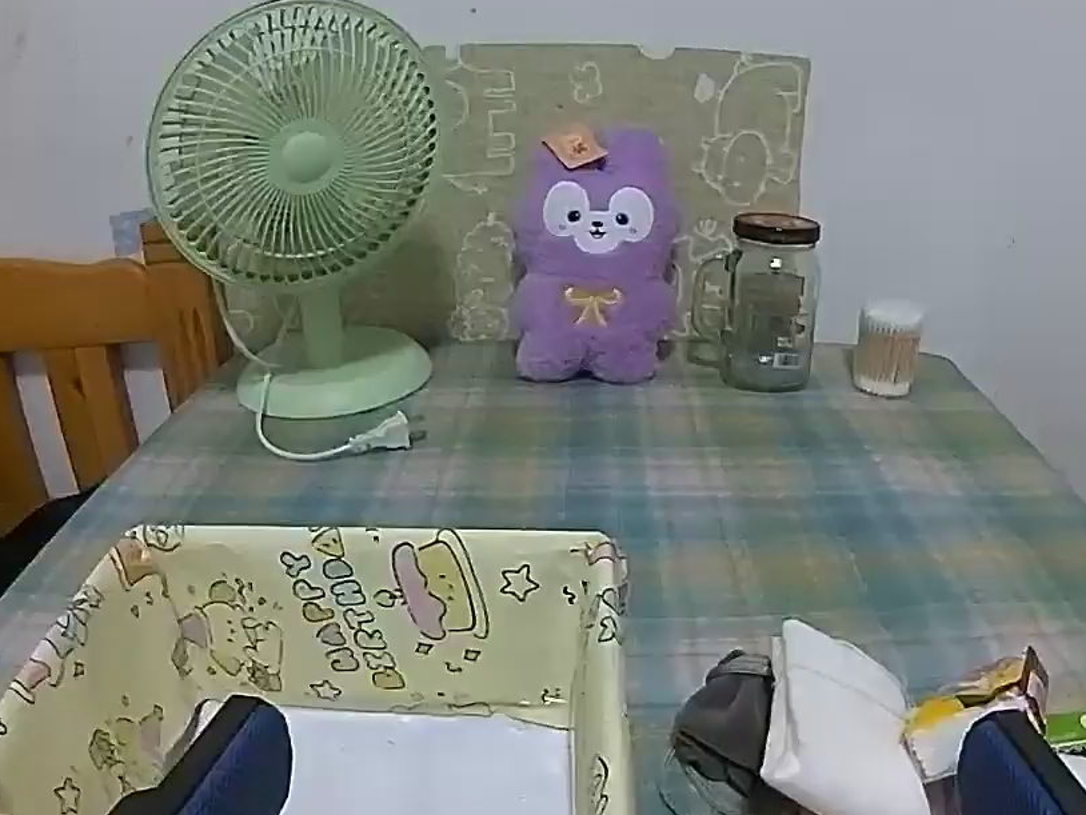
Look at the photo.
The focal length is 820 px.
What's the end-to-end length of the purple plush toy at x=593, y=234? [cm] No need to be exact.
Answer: 18
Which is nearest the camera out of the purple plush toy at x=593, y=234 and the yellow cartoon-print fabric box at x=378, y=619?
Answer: yellow cartoon-print fabric box
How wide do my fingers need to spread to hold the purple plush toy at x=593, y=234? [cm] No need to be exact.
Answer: 12
